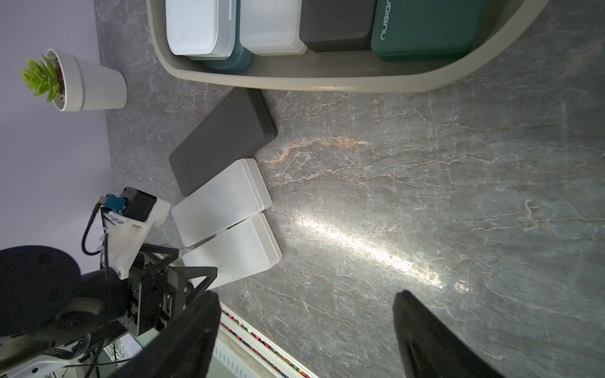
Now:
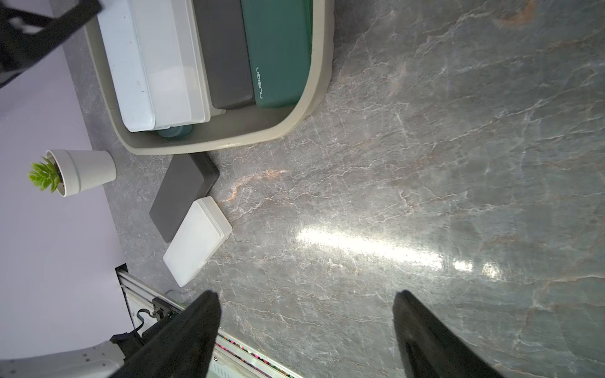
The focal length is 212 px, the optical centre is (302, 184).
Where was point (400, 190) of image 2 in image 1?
[528, 198]
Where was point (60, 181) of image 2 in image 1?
[60, 92]
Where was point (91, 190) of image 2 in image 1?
[91, 113]
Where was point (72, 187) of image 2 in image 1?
[74, 103]
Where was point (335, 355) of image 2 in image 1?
[364, 360]
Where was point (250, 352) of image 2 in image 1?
[250, 331]
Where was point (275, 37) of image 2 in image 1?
out of view
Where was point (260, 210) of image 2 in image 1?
[314, 182]
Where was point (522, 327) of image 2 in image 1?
out of view
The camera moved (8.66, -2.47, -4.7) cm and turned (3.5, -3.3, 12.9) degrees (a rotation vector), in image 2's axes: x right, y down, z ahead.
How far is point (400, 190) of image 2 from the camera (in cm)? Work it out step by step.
Same point in image 1: (528, 198)
Lens distortion: small
Corrected for the turn = (528, 198) rotated by (-3.5, 3.3, -12.9) degrees = (554, 157)
Disparity in x = 554 − 400 = 154 px
Pixels from centre = 554 − 302 = 252 px
Depth = (focal length × move right − pixels from centre × move ahead) ÷ disparity = (212 × 8.66 − 252 × (-4.7)) ÷ 154 = (1835.92 − (-1184.4)) ÷ 154 = 3020.32 ÷ 154 = 19.6 cm
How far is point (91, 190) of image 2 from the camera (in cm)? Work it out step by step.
Same point in image 1: (91, 113)
Lens distortion: small
Corrected for the turn = (91, 113) rotated by (-3.5, 3.3, -12.9) degrees = (108, 174)
Disparity in x = 108 − 91 = 17 px
Pixels from centre = 108 − 302 = -194 px
Depth = (focal length × move right − pixels from centre × move ahead) ÷ disparity = (212 × 8.66 − (-194) × (-4.7)) ÷ 17 = (1835.92 − 911.8) ÷ 17 = 924.12 ÷ 17 = 54.4 cm
